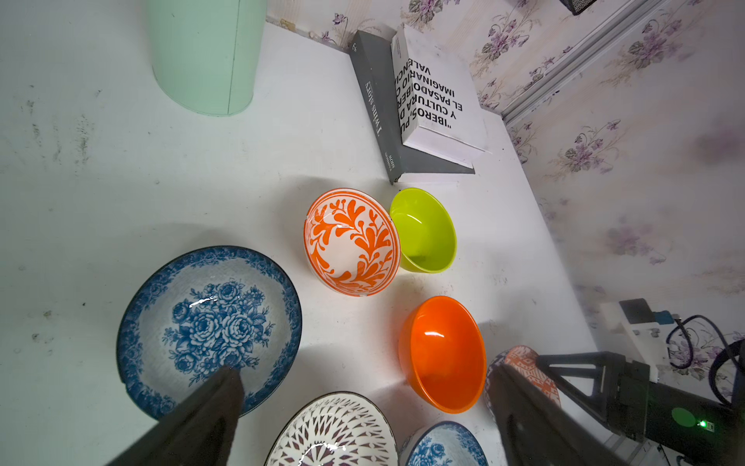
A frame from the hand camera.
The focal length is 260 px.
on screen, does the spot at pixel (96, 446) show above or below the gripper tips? below
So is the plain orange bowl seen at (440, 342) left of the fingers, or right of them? right
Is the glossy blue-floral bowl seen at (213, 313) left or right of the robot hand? left
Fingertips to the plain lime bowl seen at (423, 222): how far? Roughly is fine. 31 cm
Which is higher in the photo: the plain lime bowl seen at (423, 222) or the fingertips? the plain lime bowl seen at (423, 222)
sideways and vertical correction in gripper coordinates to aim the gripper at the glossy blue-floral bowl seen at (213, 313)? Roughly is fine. left 14 cm, down 8 cm
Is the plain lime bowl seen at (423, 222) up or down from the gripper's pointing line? down
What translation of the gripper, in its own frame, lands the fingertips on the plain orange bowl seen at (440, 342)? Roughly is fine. right 9 cm, down 18 cm, forward 17 cm
